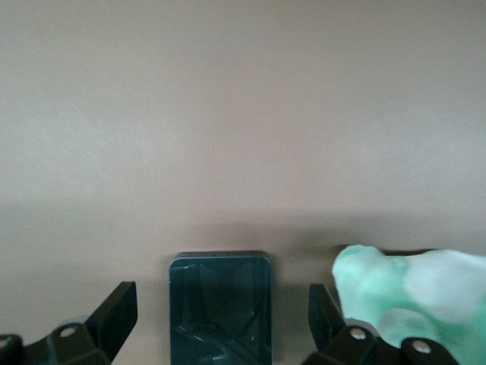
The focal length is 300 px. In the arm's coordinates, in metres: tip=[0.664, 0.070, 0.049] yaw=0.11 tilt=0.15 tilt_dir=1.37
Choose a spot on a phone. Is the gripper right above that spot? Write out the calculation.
Phone: at (221, 296)
Where the gripper would land: (226, 270)
Gap right in the image: about -0.003 m
Gap up in the image: about -0.019 m
Image right, in the arm's axes = (cos(yaw), sin(yaw)) = (cos(0.11), sin(0.11)) = (0.994, 0.110)
Image up, in the arm's axes = (-sin(yaw), cos(yaw)) = (-0.110, 0.994)
Move = gap right * image right + gap up * image up = -0.003 * (0.994, 0.110) + (-0.019) * (-0.110, 0.994) = (-0.001, -0.019) m
Target = tip + move = (0.664, 0.070) + (-0.001, -0.019) = (0.663, 0.051) m
Distance to move = sqrt((-0.001)^2 + (-0.019)^2) = 0.019 m
Lined up (within 0.02 m)? 0.019 < 0.02, so yes
